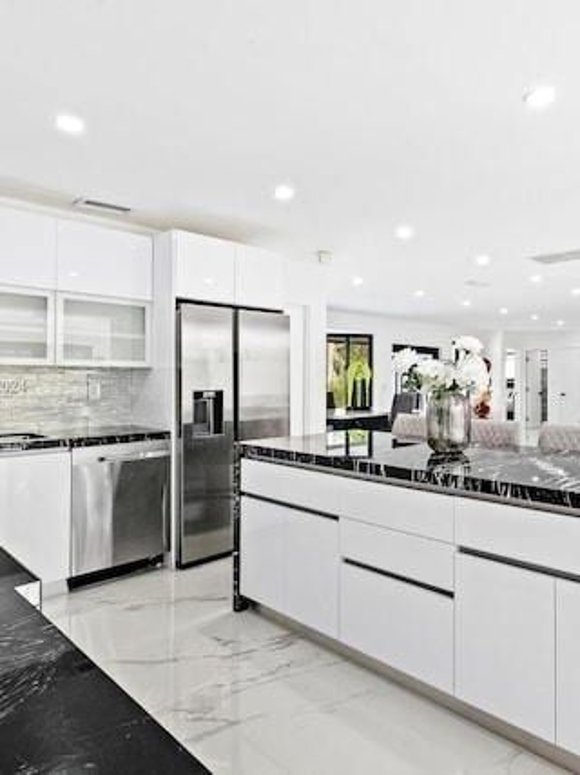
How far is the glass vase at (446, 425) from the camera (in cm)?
264.6
